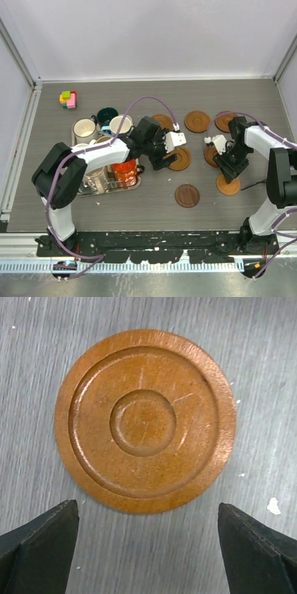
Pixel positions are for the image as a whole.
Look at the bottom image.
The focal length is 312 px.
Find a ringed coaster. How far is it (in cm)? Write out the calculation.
Location: (145, 421)
Endpoints: (104, 503), (186, 339)
Apparent size = sqrt((186 - 104)**2 + (503 - 339)**2) = 183 px
Actual size ~ 10.9 cm
Depth = focal length * actual size / apparent size = 312 * 10.9 / 183 = 18.6 cm
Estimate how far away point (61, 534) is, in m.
0.124
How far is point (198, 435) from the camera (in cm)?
18.4
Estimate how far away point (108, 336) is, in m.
0.184
